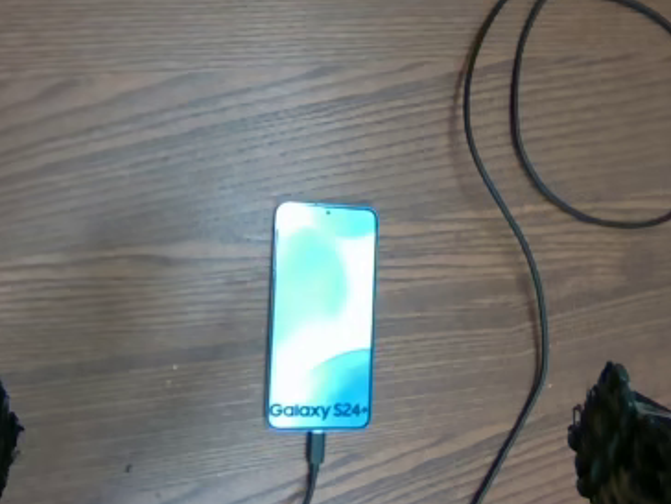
the phone est. width: 7.4 centimetres
the phone major axis length: 15.7 centimetres
the phone camera depth: 43.2 centimetres
